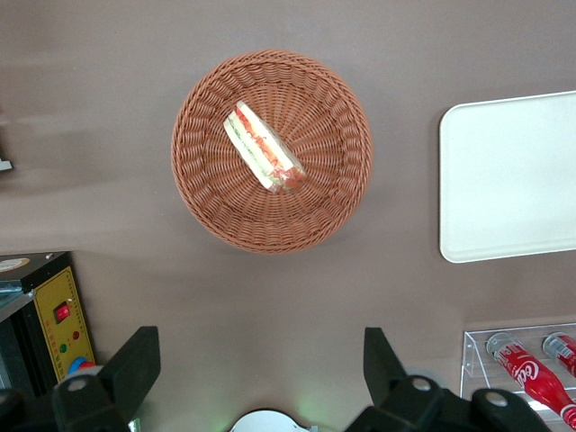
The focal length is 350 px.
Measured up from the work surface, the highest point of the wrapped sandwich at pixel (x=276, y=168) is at 5.1 in.
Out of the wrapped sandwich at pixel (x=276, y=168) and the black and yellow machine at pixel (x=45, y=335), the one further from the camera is the black and yellow machine.
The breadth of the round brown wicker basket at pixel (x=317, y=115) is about 11.4 in.
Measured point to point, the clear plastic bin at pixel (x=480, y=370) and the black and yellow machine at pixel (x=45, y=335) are 30.2 in apart.
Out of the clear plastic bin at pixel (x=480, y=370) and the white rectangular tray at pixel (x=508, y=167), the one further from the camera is the clear plastic bin.
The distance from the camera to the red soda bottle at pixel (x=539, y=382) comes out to 21.5 in.
